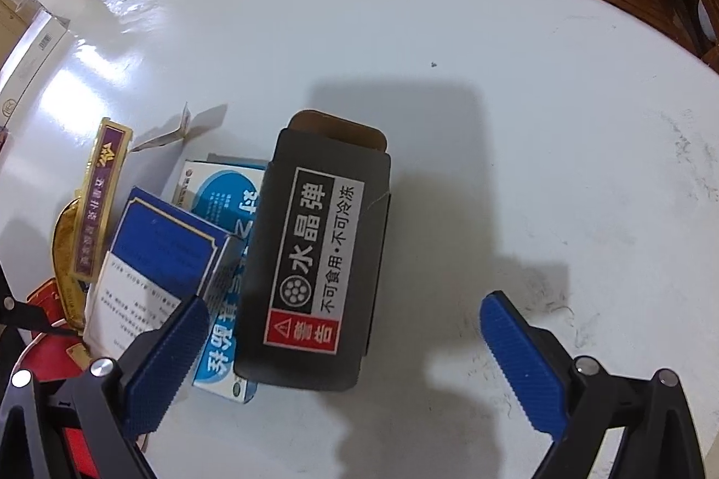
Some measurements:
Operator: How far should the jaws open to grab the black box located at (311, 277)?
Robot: 5.0cm
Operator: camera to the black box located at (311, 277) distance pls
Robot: 12.1cm
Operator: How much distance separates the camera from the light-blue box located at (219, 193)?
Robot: 15.1cm
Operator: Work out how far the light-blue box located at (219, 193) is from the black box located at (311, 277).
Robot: 6.4cm
